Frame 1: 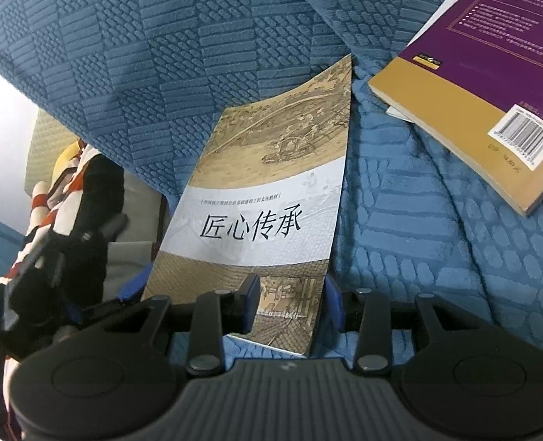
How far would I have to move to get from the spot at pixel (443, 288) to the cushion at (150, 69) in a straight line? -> Around 31.7 cm.
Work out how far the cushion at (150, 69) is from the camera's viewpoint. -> Close to 25.6 cm.
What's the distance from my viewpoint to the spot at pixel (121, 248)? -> Depth: 36.0 cm.
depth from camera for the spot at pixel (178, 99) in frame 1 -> 28.7 cm from the camera.
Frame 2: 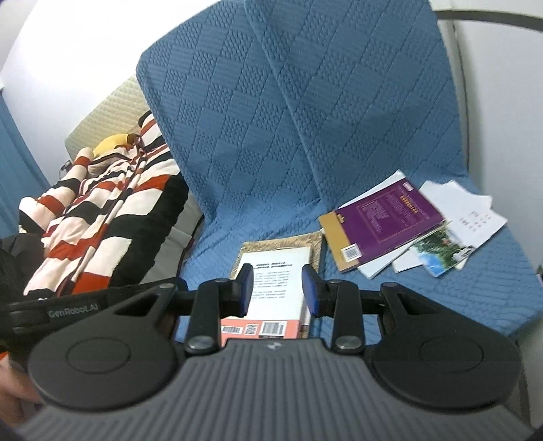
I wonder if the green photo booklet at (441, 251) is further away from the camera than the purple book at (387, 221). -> No.
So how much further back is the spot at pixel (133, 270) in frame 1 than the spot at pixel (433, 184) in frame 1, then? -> The spot at pixel (133, 270) in frame 1 is farther by 22.7 cm.
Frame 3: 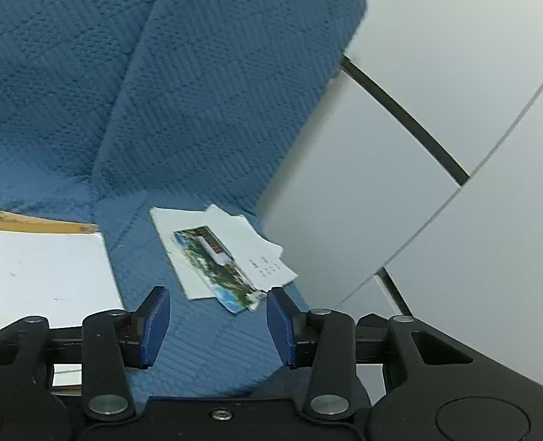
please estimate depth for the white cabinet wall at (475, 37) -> Maybe 54.9 cm.
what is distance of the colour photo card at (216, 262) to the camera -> 66.8 cm or so.
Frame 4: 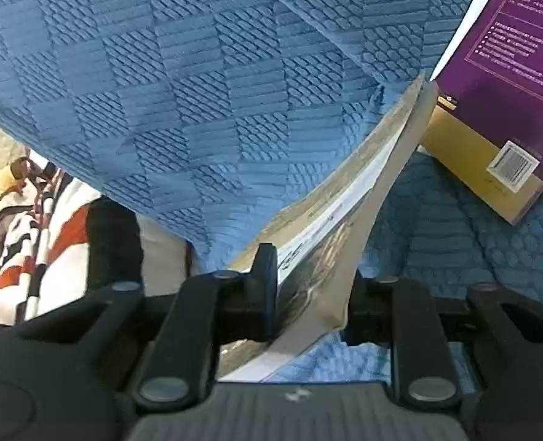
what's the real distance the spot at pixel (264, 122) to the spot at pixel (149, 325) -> Somewhere around 41.3 cm.
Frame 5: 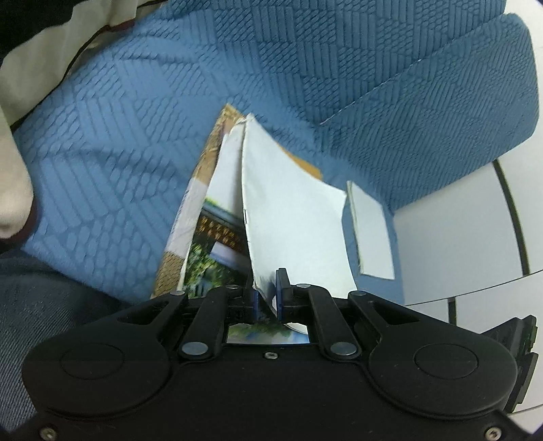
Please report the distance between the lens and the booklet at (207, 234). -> Depth: 19.3 cm.
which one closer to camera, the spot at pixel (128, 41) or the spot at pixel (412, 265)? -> The spot at pixel (128, 41), by the look of it.
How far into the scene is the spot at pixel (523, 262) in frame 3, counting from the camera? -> Maybe 52.1 cm.
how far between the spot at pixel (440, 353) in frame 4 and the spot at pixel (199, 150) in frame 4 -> approx 47.3 cm
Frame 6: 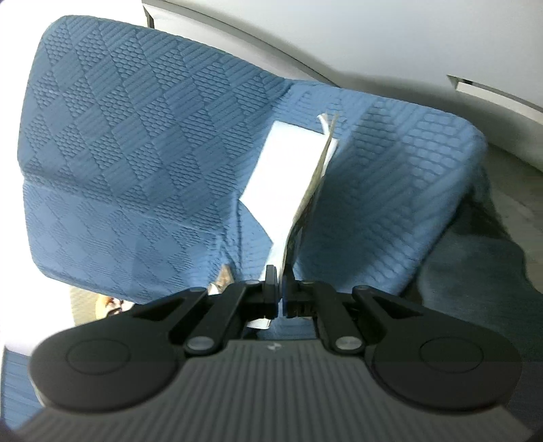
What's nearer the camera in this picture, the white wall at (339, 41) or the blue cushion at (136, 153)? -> The white wall.
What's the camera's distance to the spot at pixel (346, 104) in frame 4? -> Somewhere near 45.0 cm.
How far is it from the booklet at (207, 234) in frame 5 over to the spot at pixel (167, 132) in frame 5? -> 13.4 cm or so.
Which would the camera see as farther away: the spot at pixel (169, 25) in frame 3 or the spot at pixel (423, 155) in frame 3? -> The spot at pixel (423, 155) in frame 3, I'd say.
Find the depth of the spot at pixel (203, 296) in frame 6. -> Estimated at 8.4 cm.
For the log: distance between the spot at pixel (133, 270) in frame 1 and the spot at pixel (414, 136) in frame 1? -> I'd say 36.6 cm.
